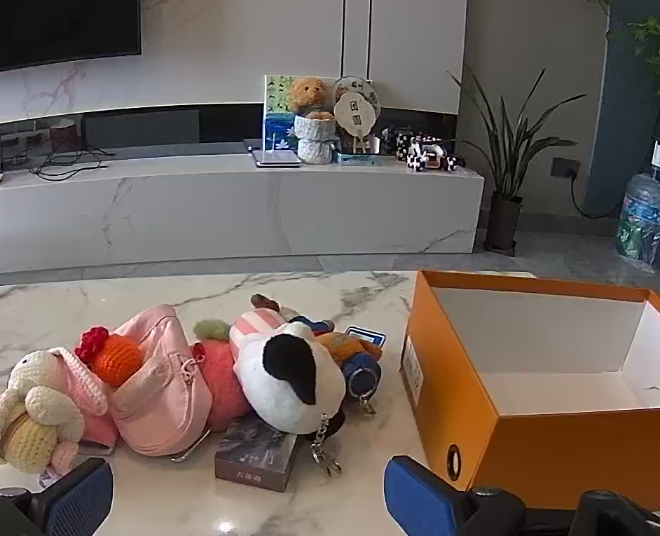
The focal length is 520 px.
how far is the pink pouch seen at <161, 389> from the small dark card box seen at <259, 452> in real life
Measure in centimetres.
Approx. 9.2 cm.
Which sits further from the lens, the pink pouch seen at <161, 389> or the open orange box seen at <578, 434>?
The pink pouch.
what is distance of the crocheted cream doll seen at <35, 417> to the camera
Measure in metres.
Approx. 0.314 m.
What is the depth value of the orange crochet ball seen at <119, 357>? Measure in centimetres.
Approx. 37.8 cm.
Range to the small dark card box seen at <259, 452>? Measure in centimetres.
Approx. 37.6 cm.
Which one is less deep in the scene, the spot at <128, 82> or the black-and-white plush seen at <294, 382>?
The black-and-white plush seen at <294, 382>.
